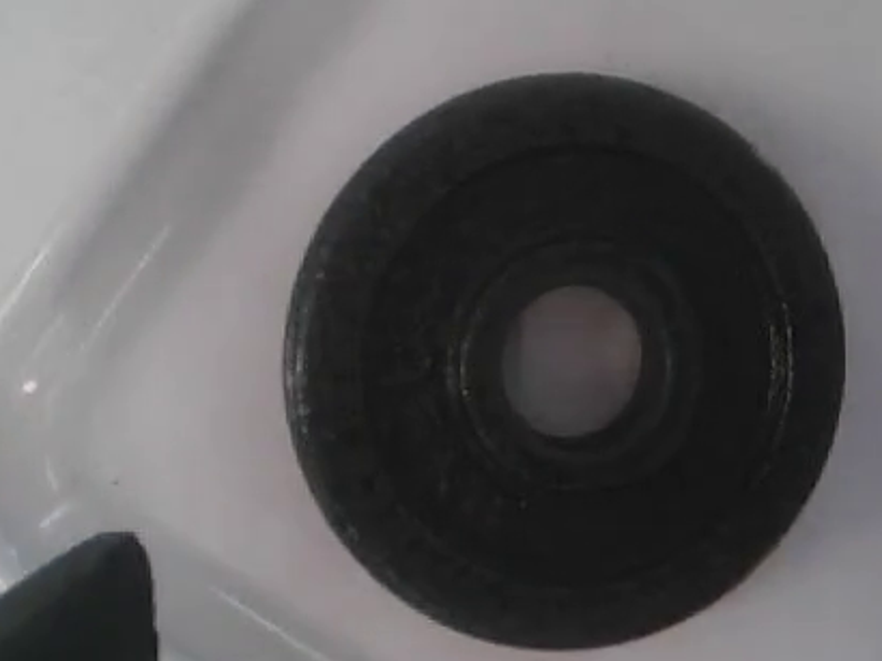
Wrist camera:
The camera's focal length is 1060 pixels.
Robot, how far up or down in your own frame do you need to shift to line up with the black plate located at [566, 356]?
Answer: Up by 0.1 inches
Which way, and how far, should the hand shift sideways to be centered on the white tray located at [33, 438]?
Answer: Left by 3.3 inches
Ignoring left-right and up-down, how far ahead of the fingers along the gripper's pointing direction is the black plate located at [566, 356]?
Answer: 2.7 inches
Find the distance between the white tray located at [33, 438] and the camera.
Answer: 6.7 inches
